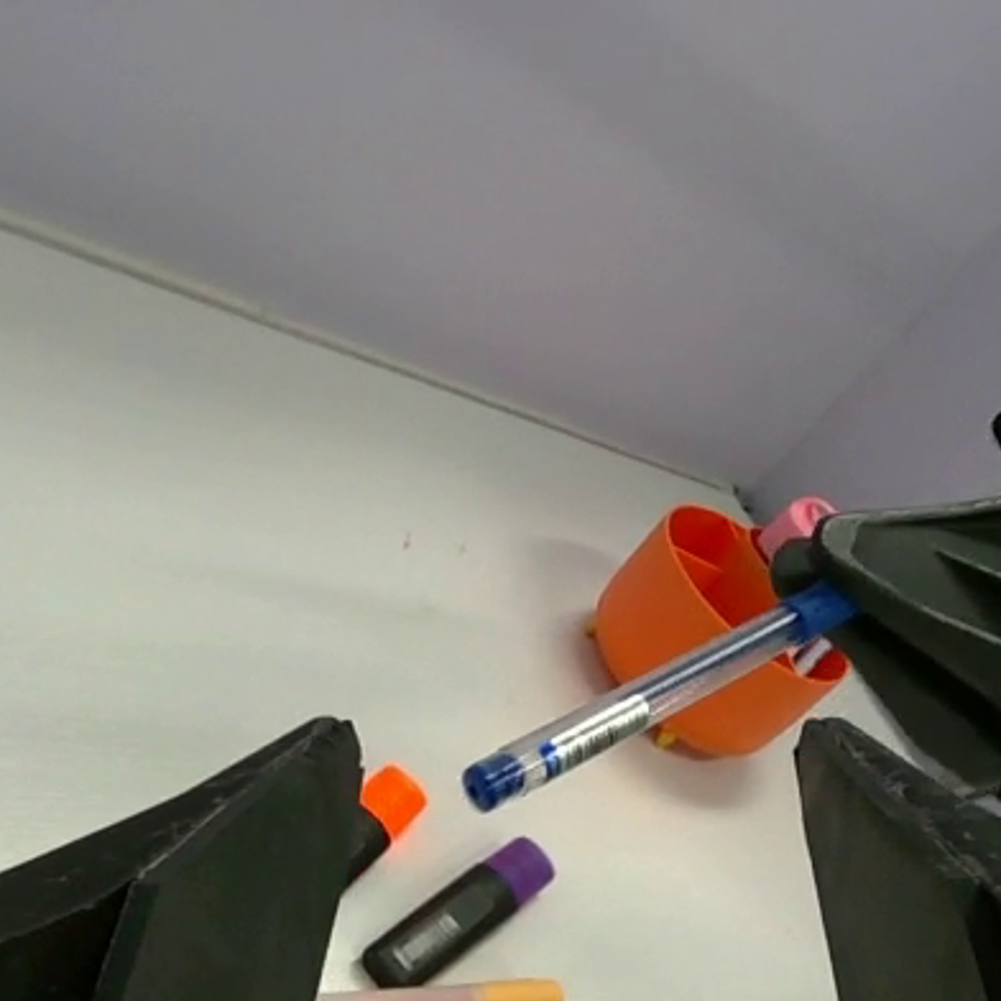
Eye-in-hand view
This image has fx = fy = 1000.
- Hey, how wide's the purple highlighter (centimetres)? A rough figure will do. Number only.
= 3
